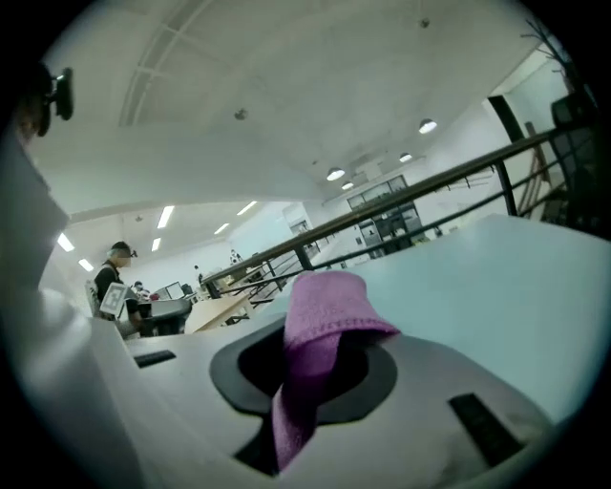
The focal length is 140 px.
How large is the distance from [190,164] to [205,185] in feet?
1.313

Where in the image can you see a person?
(114,272)

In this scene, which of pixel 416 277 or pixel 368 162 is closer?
pixel 416 277

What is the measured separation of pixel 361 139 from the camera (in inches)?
142.69

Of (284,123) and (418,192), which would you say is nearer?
(418,192)

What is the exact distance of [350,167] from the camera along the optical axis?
503.6cm

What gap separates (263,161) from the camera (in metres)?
3.025

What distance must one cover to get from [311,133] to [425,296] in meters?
3.797

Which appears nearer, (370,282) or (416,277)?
(416,277)

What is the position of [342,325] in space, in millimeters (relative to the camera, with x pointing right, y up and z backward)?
(18, -42, -64)

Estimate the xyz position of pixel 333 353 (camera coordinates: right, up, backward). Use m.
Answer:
(0.015, -0.061, -0.065)

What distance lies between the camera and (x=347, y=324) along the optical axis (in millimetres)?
65

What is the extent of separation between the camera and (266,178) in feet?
10.284

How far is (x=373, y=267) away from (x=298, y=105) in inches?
123.44

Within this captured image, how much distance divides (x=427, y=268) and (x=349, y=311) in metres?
0.461

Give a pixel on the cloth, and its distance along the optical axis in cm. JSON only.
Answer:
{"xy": [320, 320], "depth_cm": 6.9}

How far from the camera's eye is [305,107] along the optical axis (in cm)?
222.3

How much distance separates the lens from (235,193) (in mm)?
2387

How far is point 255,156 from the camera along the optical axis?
280.1 centimetres
